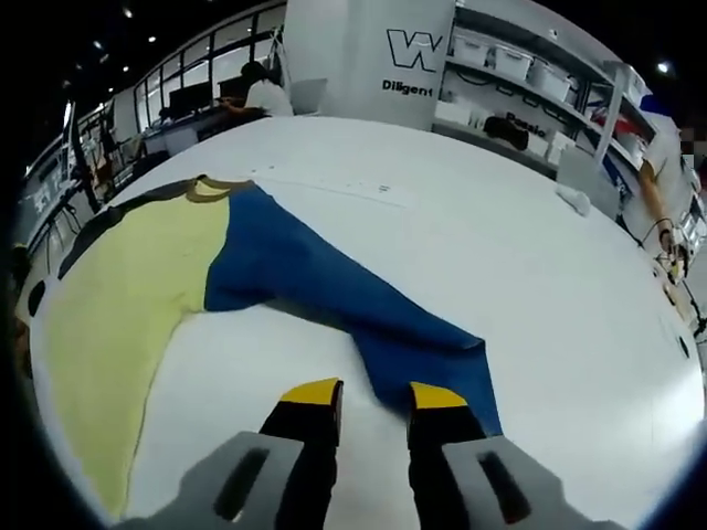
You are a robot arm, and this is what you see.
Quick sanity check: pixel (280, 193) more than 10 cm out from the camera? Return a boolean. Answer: True
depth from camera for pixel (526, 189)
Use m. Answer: That's 0.444 m.
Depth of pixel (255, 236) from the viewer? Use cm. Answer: Its depth is about 21.6 cm.
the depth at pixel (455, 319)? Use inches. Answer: Depth: 7.0 in.
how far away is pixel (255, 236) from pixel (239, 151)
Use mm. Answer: Somewhere around 383 mm.
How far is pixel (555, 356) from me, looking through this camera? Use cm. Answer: Looks like 15.5 cm.
